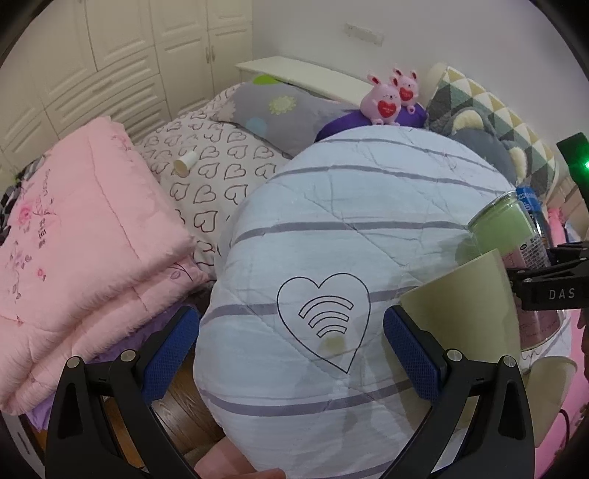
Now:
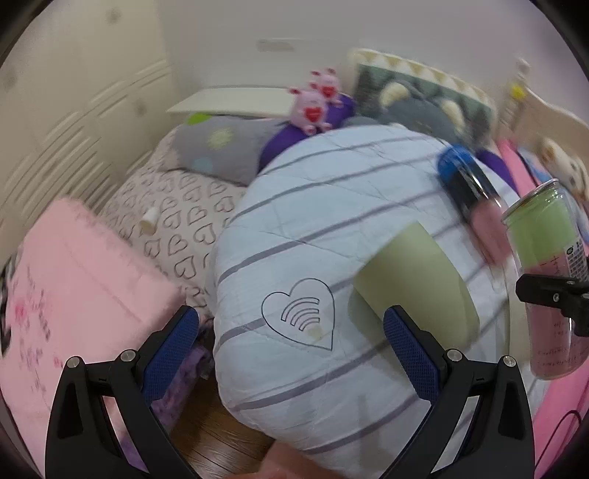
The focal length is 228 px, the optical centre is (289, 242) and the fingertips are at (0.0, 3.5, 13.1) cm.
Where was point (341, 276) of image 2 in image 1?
[386, 285]
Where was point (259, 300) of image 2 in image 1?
[278, 280]
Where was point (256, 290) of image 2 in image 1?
[278, 266]
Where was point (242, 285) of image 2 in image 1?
[262, 254]
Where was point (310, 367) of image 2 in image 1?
[312, 386]
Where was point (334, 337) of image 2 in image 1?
[356, 358]
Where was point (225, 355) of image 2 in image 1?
[212, 333]
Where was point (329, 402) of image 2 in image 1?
[319, 435]
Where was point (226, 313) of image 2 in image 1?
[231, 282]
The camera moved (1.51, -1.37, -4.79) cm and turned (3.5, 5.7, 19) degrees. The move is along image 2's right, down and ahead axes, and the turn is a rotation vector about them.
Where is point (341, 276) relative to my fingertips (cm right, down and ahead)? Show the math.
Same point in image 1: (386, 285)
Lens distortion: too large to triangulate
Estimated depth ≈ 20.7 cm
Right of the camera ≈ 4.9 cm
Down from the camera ≈ 3.2 cm
Offset = (right, down, depth) − fingertips = (4.9, 3.2, 20.7) − (0.0, 3.5, 13.1) = (4.9, -0.3, 7.6) cm
Would the fingertips close on that exact spot? no
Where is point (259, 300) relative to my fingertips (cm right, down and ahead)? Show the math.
Same point in image 1: (278, 280)
Lens distortion: too large to triangulate
Estimated depth ≈ 19.8 cm
Right of the camera ≈ -2.7 cm
Down from the camera ≈ 5.2 cm
Offset = (right, down, depth) − fingertips = (-2.7, 5.2, 19.8) − (0.0, 3.5, 13.1) = (-2.7, 1.7, 6.7) cm
Would the fingertips close on that exact spot? no
